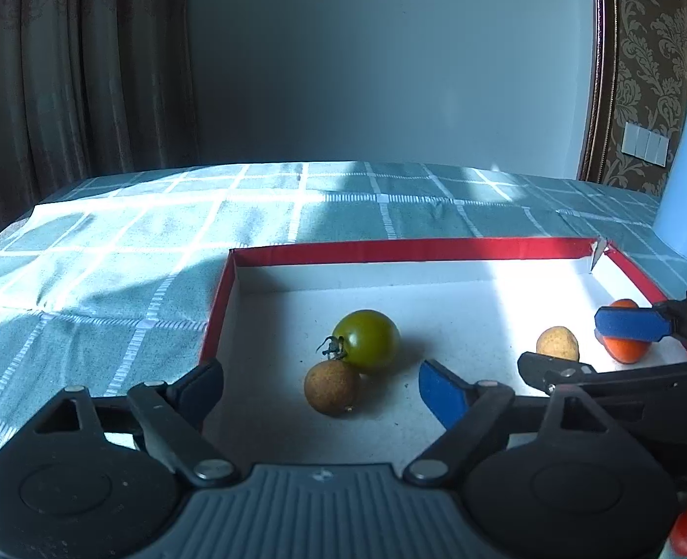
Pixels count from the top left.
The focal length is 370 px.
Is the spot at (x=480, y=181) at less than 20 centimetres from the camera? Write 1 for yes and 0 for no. 0
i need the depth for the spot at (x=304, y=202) Around 39 centimetres.
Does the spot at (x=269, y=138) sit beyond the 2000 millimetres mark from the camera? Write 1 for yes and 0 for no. 0
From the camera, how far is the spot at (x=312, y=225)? It's about 35 centimetres away.
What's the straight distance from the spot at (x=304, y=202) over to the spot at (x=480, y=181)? I get 27 centimetres.
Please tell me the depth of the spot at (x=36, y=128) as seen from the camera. The depth is 51 centimetres.
